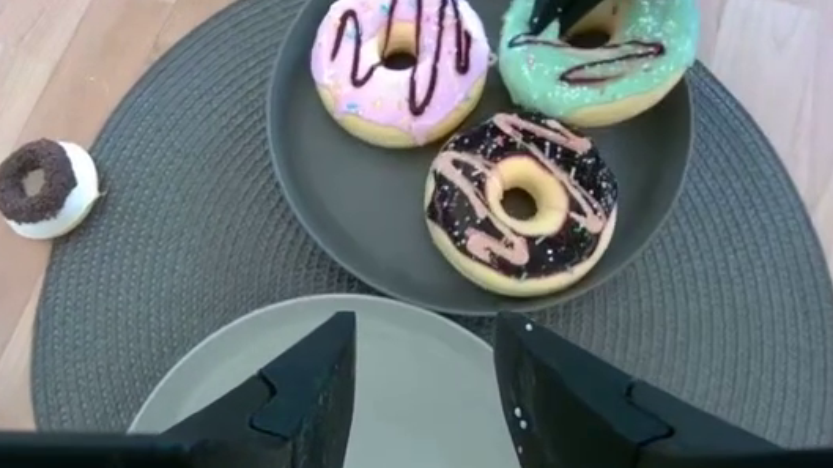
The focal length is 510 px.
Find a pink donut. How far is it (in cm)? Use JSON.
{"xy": [400, 57], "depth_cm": 24.0}
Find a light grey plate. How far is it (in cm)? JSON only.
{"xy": [400, 434], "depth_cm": 21.7}
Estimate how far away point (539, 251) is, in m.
0.20
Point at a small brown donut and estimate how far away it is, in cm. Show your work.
Position in the image: (43, 188)
Endpoints: (5, 218), (90, 155)
Apparent size = √((90 - 5)² + (218 - 155)²) = 106 px
True size ≈ 4.7 cm
Depth = focal length × true size / apparent size = 510 × 4.7 / 106 = 22.6 cm
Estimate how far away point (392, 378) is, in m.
0.22
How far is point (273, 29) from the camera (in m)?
0.27
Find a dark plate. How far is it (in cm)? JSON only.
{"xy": [331, 196], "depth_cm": 24.0}
